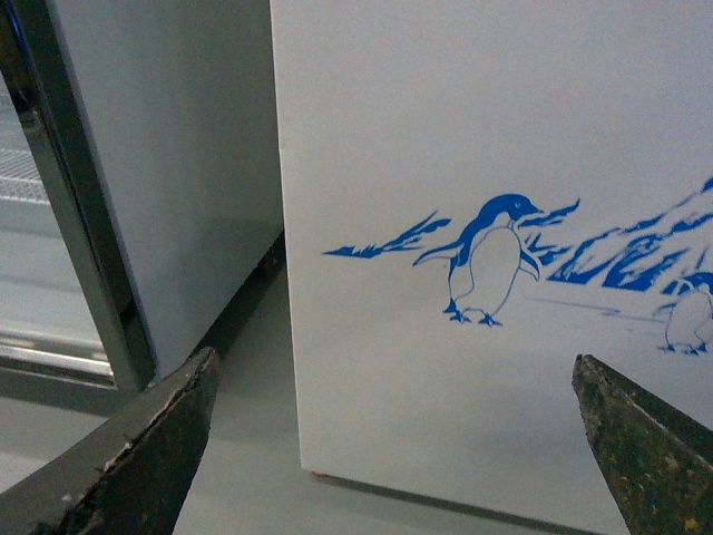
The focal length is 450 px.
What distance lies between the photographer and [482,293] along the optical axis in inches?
13.42

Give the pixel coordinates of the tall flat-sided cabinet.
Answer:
(168,146)

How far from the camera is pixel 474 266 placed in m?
0.330

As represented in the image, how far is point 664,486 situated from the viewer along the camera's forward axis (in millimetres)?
74

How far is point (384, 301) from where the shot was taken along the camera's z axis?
0.365 meters

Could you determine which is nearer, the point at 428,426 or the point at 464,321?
the point at 464,321

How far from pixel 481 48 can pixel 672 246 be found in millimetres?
181

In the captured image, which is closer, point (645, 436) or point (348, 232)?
point (645, 436)

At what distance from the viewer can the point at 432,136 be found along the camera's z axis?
0.286m

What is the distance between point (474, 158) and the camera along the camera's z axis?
288 mm

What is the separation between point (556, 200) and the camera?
292 mm

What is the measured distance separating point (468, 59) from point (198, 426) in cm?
24.9

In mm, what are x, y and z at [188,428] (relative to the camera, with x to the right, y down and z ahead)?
(-32, 30, 85)

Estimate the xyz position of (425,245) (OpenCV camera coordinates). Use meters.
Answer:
(0.051, -0.021, 0.330)

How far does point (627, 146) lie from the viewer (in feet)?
0.875

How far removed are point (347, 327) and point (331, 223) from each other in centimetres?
9.9

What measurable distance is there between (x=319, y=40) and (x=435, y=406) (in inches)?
12.49

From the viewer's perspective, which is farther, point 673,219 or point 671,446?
point 673,219
